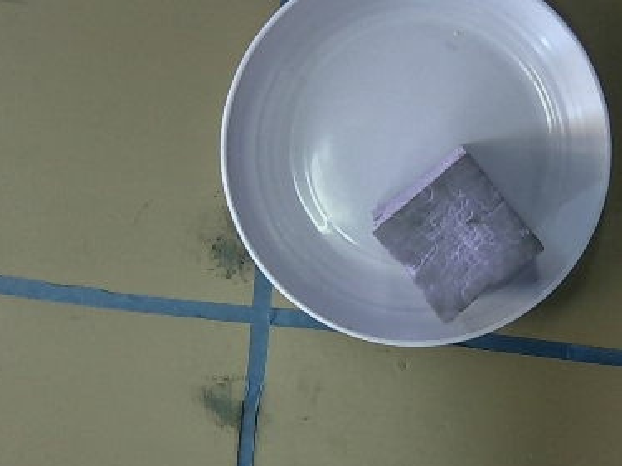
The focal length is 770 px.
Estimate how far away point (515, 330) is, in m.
0.43
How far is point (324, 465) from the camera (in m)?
0.45
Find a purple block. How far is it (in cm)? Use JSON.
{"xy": [451, 229], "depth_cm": 39.3}
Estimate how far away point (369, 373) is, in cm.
44.0
